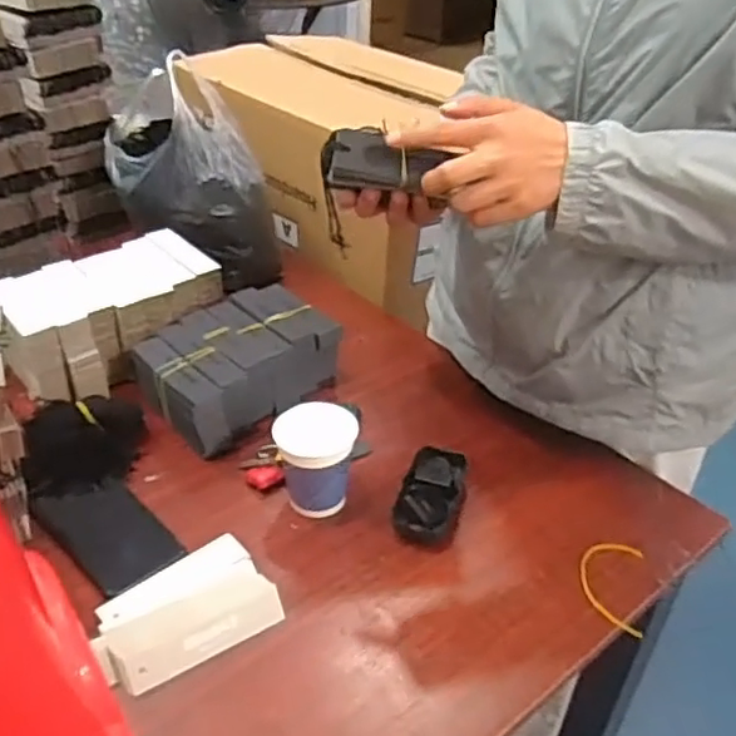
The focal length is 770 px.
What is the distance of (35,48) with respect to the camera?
3.236ft

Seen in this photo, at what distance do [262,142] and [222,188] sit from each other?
189 millimetres

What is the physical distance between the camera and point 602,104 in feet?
2.11

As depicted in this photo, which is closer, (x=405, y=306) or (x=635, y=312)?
(x=635, y=312)

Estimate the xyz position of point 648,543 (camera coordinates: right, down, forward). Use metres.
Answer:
(0.258, 0.161, 0.706)

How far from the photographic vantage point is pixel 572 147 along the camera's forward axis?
1.981 feet

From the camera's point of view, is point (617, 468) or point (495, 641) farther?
point (617, 468)

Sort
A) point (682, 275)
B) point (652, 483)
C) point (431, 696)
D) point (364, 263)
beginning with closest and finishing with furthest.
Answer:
point (431, 696), point (682, 275), point (652, 483), point (364, 263)

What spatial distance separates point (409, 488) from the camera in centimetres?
72.0

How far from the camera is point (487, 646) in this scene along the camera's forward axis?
610mm

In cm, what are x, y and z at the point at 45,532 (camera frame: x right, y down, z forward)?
(-29.2, 14.9, 69.4)

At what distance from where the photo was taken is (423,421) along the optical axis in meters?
0.84

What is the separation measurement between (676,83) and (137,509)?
0.59 metres

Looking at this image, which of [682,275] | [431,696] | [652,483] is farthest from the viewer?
[652,483]

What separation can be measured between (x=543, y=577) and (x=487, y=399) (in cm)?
25.2

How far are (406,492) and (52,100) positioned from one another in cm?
73.9

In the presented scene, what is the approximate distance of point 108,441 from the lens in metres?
0.78

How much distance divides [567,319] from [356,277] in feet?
1.43

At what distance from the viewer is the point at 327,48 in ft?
4.40

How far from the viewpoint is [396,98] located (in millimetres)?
1180

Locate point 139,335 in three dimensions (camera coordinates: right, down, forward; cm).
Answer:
(-25.6, -3.7, 86.2)

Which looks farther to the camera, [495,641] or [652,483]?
[652,483]

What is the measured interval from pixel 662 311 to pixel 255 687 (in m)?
0.47
